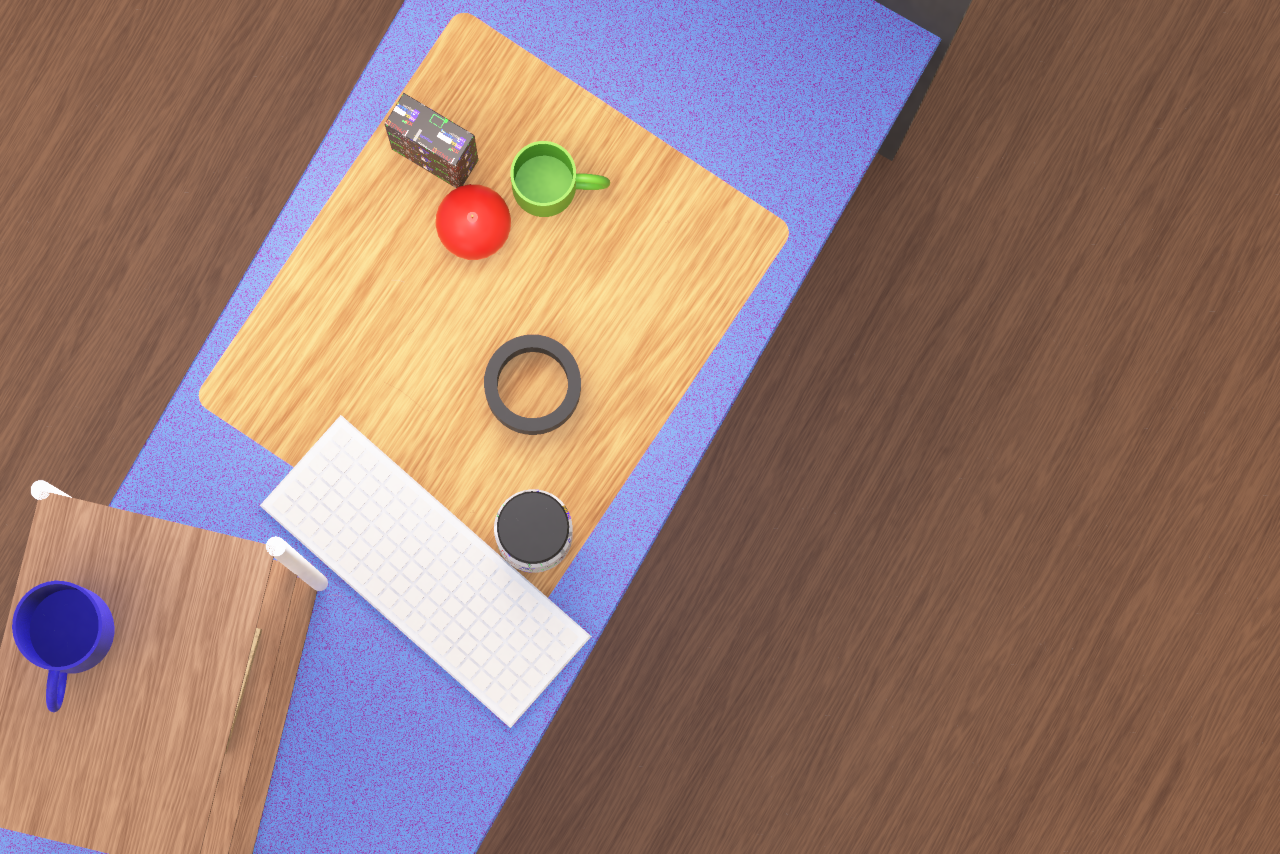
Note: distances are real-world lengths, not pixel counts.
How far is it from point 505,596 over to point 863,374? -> Estimated: 100 centimetres.
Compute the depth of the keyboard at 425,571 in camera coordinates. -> Estimated at 437 centimetres.
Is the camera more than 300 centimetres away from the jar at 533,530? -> Yes
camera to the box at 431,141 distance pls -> I'd say 425 centimetres.
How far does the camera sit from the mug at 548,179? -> It's roughly 442 centimetres from the lens.
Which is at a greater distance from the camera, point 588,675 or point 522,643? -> Looks like point 588,675.
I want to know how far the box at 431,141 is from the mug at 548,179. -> Straight line: 21 centimetres.
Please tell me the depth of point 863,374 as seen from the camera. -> Maybe 524 centimetres.
